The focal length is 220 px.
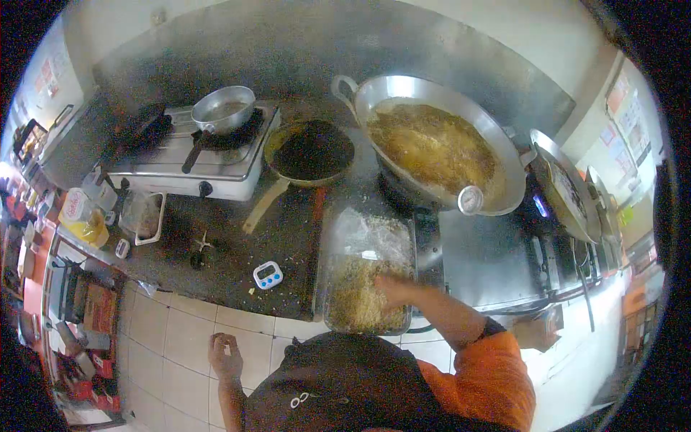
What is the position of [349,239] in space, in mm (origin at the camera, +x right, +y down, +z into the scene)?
(47, 65, 576)

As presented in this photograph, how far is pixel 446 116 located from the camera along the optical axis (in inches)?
22.73

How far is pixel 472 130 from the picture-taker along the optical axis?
56.2 cm

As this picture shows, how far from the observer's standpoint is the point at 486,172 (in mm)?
474

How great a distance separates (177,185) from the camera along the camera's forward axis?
53.1 centimetres

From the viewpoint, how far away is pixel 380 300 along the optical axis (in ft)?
1.619

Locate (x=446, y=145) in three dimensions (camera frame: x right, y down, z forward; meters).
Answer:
(0.299, -0.181, 0.498)

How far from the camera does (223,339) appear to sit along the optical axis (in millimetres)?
375

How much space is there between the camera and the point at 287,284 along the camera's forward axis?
1.723 ft

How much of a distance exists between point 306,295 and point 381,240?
0.245 metres

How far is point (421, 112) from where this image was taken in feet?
1.869

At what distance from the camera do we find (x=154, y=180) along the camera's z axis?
0.520 metres

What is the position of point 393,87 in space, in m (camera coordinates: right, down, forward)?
(0.194, -0.397, 0.589)
